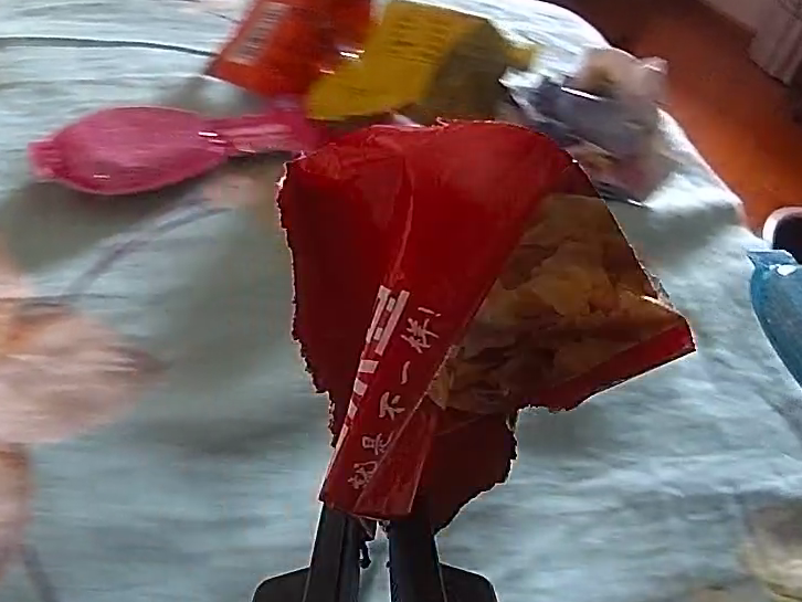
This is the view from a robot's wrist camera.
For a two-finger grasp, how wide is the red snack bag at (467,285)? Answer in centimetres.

Roughly 4.8 cm

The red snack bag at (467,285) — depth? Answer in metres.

Roughly 0.086 m

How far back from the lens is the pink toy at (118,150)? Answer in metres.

Roughly 0.190 m

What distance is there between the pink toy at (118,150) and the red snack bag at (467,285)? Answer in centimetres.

Roughly 14.4 cm

